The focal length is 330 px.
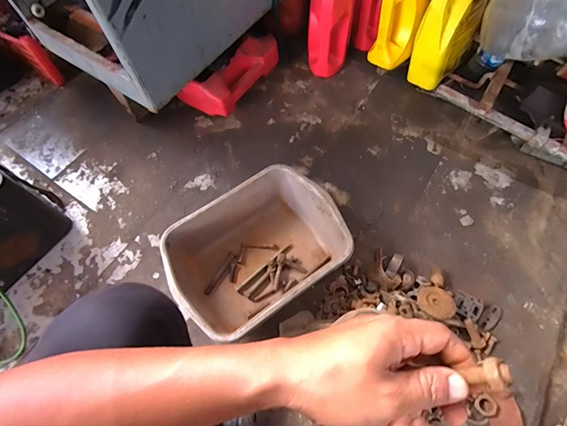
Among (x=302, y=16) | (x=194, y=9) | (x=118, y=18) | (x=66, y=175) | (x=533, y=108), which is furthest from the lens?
(x=302, y=16)

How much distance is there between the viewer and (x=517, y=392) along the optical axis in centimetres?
60.0

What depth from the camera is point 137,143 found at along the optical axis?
0.894m

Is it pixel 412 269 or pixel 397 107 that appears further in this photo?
pixel 397 107

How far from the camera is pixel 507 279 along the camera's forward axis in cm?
69.2

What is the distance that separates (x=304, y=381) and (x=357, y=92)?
2.848 ft

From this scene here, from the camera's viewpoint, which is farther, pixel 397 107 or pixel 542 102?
pixel 397 107

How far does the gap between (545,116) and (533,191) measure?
0.556ft

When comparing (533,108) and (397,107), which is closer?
(533,108)

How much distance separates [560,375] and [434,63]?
72.1 centimetres

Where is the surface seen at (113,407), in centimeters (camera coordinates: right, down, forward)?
(-10.8, 12.4, 21.2)

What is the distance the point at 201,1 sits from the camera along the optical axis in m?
0.641

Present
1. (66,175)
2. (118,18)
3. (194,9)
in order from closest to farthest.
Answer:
(118,18) < (194,9) < (66,175)

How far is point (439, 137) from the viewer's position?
85.4cm

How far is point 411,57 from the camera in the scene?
870 millimetres

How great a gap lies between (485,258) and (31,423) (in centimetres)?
78.3

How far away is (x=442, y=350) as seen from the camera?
227 mm

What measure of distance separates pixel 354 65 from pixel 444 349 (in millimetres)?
904

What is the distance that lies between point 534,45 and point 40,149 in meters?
1.132

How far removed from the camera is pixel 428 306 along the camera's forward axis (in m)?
0.636

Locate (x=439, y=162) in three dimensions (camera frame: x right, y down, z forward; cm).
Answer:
(38.7, -12.5, 82.4)

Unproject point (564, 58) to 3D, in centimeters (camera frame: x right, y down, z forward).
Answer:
(52.6, -29.0, 62.1)

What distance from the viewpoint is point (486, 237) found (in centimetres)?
73.4
